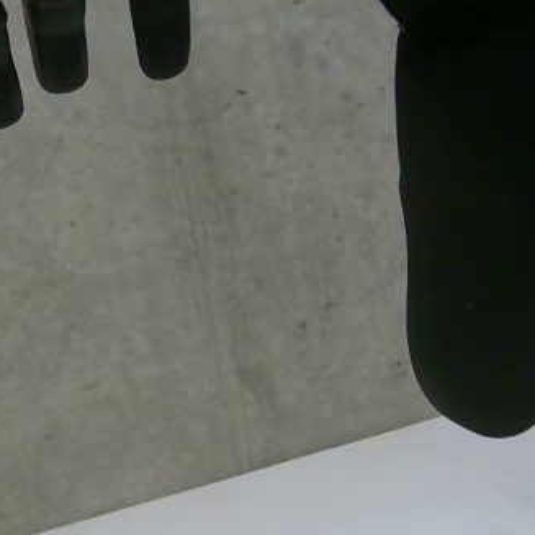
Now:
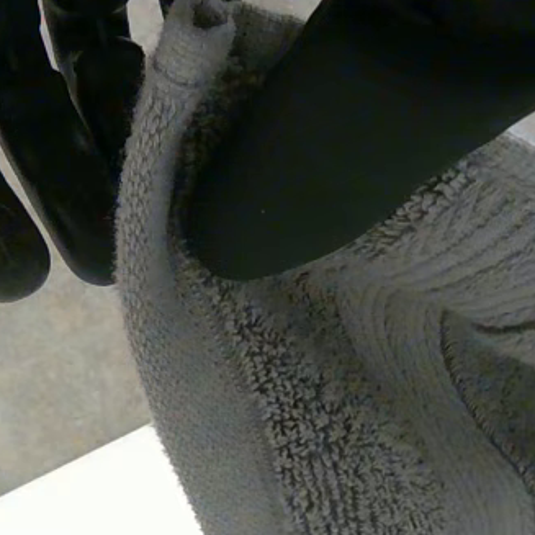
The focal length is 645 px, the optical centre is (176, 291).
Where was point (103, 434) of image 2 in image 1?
out of view
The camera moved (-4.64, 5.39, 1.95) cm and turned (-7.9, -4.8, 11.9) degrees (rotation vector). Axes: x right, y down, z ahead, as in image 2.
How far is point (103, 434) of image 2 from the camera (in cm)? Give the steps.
Match in image 1: out of view, so can't triangulate
Depth by eye ≈ 70.2 cm
